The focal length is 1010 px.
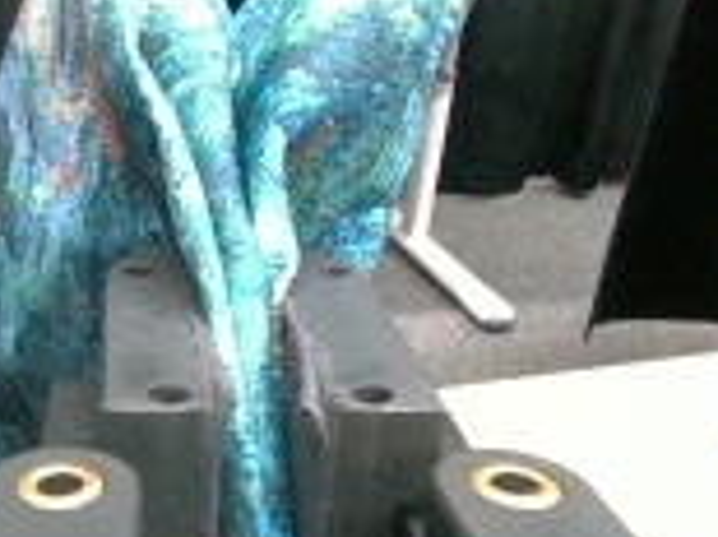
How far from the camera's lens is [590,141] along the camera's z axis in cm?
252.3

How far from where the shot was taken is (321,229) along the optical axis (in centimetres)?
11.3

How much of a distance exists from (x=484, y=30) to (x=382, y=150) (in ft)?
7.362

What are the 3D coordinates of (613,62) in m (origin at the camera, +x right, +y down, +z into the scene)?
(0.546, -0.460, 2.424)

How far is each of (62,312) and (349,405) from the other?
0.055 m

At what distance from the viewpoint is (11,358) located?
0.129 metres

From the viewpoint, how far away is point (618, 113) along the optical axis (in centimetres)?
250.6

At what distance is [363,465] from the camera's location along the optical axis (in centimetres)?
7.9

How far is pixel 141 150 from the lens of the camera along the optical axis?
10.1 cm

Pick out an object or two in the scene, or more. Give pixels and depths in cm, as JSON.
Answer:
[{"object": "cloth", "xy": [201, 155], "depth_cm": 9.7}]

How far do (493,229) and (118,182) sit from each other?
88.88 inches

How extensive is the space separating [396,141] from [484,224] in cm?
225.7

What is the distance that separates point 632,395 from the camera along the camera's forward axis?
0.659 m

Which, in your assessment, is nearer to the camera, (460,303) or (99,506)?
(99,506)

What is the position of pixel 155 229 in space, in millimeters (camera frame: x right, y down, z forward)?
(-22, -4, 105)

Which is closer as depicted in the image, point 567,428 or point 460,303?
point 567,428

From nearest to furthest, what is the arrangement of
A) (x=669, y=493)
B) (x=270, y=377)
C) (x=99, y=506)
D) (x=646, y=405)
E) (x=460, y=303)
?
(x=99, y=506) < (x=270, y=377) < (x=669, y=493) < (x=646, y=405) < (x=460, y=303)

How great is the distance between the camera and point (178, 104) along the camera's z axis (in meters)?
0.098
